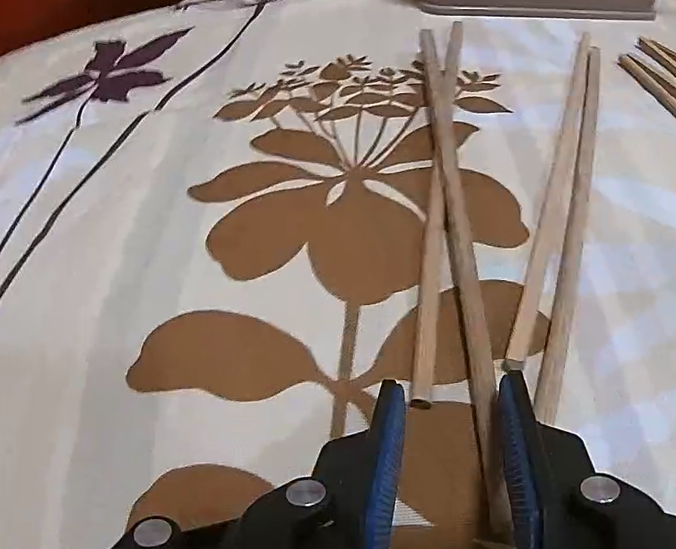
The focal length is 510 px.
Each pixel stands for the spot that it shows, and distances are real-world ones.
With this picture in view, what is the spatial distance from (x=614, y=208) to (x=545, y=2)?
203mm

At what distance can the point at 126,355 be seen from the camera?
0.155 metres

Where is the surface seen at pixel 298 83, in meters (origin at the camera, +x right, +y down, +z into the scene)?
(-0.024, -0.099, 0.253)

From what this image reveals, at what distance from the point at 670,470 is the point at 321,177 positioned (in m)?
0.161

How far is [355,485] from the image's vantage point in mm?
83

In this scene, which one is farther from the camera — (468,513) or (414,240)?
(414,240)

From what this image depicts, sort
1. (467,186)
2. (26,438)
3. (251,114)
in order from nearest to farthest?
(26,438)
(467,186)
(251,114)

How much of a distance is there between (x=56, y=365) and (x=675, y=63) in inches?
13.75

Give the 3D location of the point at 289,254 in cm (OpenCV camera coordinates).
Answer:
(-1.7, -0.7, 17.5)

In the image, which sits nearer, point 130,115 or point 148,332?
point 148,332

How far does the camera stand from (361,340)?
0.490 ft

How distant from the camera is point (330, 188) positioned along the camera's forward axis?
0.195 m

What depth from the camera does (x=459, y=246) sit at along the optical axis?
0.166m

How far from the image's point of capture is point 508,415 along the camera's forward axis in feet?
0.313

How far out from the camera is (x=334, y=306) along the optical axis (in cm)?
15.9

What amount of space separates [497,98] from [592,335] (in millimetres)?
138

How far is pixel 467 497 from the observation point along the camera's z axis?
11.5 cm

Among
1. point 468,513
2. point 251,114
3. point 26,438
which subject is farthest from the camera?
point 251,114

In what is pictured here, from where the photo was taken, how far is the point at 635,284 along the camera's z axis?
0.487ft

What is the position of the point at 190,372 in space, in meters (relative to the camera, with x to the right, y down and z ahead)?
(-0.046, 0.029, 0.149)

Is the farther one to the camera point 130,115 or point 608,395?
point 130,115

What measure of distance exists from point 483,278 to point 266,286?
0.071m

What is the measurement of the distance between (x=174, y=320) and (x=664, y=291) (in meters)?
0.164
